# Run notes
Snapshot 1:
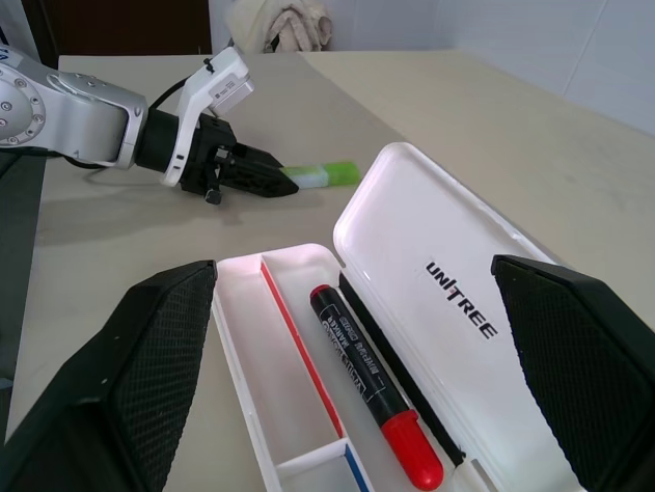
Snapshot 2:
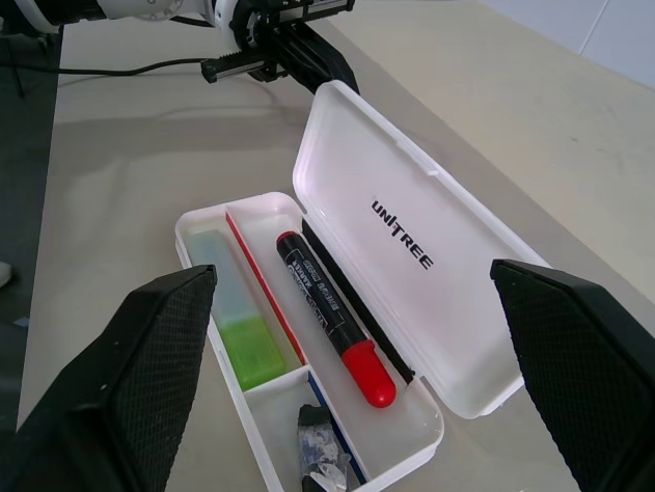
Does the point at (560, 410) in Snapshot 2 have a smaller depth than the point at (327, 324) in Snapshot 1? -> yes
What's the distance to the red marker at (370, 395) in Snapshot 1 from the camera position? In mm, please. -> 220 millimetres
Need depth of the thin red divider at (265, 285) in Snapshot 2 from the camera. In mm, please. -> 243 millimetres
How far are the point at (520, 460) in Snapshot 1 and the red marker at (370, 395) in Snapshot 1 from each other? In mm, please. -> 76 millimetres
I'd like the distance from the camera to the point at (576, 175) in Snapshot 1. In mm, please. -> 484 millimetres
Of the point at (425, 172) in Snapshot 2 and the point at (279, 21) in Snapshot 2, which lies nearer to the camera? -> the point at (425, 172) in Snapshot 2
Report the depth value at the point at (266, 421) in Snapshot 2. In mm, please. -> 197 millimetres
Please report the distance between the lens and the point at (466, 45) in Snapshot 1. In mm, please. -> 864 millimetres
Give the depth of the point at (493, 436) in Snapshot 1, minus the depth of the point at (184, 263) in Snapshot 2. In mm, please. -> -59 millimetres
